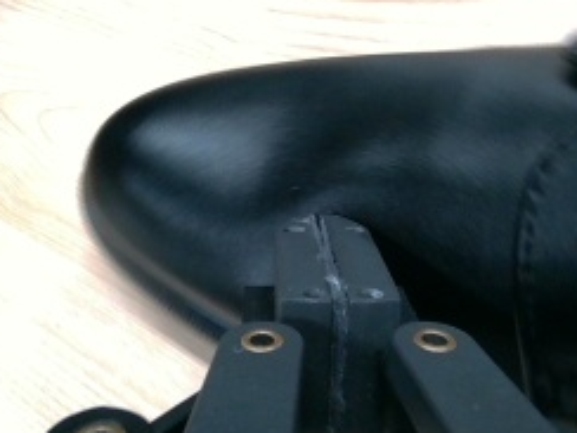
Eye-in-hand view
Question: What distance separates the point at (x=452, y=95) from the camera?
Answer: 11 centimetres

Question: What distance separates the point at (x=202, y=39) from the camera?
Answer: 22 centimetres

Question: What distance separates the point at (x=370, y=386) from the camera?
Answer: 8 centimetres

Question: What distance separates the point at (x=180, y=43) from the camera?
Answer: 22 centimetres

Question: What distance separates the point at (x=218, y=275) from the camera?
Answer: 13 centimetres

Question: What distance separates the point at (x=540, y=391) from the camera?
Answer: 9 centimetres

